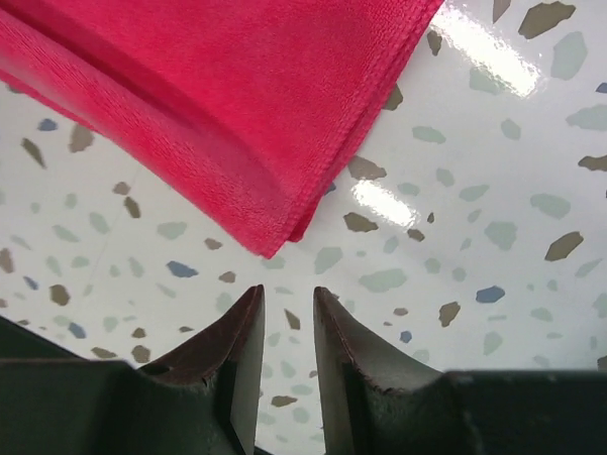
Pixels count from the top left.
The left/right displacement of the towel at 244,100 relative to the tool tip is 2.0 cm to the left.
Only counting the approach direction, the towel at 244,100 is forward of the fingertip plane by 8.3 cm.
